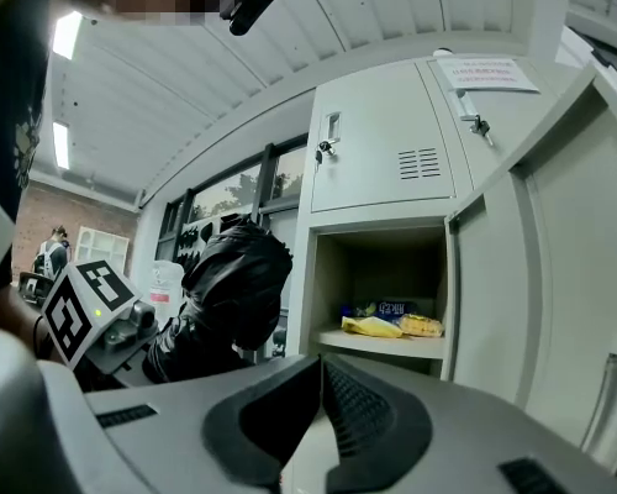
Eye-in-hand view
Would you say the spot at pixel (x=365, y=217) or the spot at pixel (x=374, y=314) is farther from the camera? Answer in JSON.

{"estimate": "spot at pixel (x=374, y=314)"}

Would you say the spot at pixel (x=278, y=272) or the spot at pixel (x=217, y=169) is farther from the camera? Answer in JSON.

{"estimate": "spot at pixel (x=217, y=169)"}

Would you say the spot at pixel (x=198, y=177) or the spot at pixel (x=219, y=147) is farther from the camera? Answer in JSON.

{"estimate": "spot at pixel (x=198, y=177)"}

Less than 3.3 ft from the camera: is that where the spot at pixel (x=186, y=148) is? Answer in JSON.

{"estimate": false}

